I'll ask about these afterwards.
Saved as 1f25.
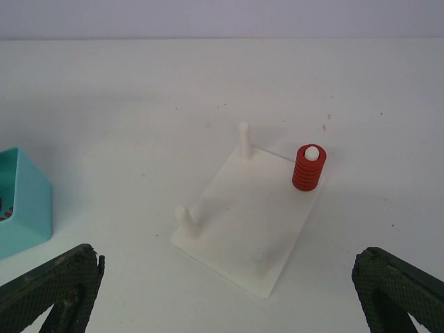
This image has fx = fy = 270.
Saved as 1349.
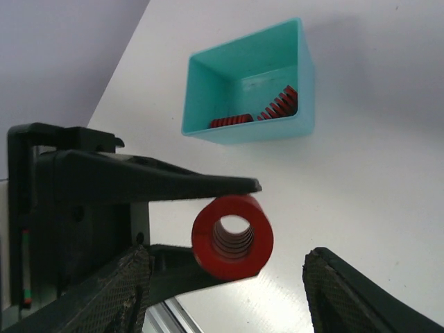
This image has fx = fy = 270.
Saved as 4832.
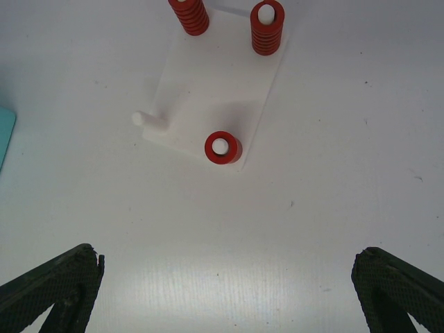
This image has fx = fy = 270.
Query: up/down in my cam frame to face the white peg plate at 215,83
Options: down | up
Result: up
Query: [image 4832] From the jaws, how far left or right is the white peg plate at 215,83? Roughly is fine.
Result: Left by 0.01 m.
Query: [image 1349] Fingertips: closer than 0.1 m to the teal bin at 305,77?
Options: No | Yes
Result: No
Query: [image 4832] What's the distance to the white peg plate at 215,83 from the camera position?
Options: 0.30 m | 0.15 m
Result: 0.30 m
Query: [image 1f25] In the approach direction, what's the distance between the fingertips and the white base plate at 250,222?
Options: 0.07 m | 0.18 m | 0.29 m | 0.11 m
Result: 0.18 m
